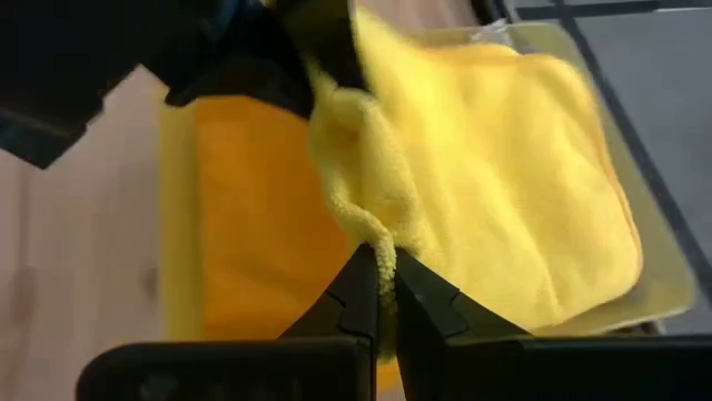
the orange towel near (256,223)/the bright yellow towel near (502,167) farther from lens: orange towel
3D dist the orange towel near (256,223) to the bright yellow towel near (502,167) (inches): 5.7
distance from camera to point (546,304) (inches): 6.3
